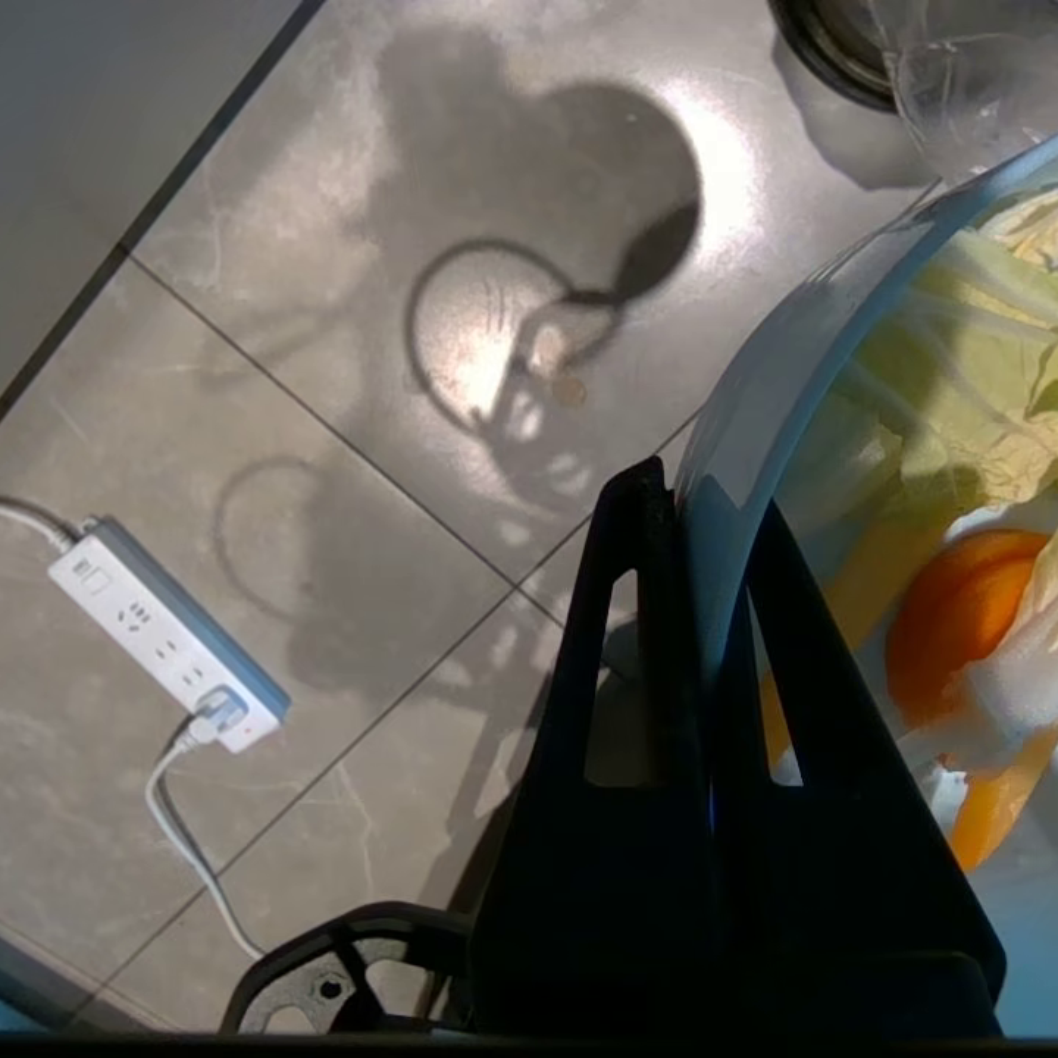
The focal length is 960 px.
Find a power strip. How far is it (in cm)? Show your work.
Position in the image: (106, 570)
Opposite edges: (77, 543), (269, 731)
Size in pixels = √((269 − 77)² + (731 − 543)²) = 269 px
True size ≈ 20.9 cm
Distance from the camera = focal length × true size ÷ size in pixels = 960 × 20.9 ÷ 269 = 74.6 cm
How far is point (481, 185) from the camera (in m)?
0.657
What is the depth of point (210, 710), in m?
0.761
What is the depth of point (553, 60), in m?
0.627
